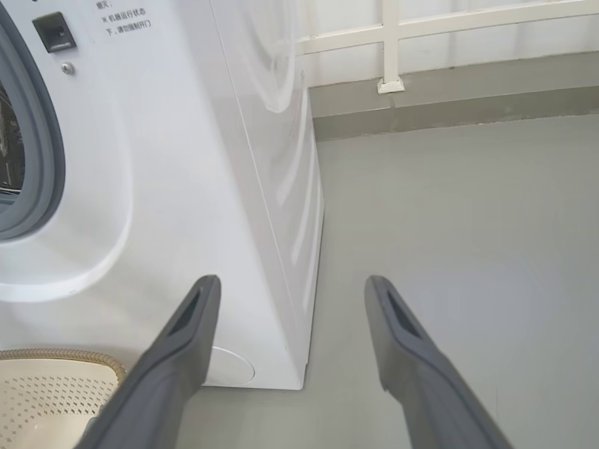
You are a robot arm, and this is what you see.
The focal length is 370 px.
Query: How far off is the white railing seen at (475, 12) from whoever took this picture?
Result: 86.7 cm
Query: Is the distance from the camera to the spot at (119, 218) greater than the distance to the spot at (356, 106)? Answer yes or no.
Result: No
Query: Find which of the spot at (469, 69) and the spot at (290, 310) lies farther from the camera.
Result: The spot at (469, 69)
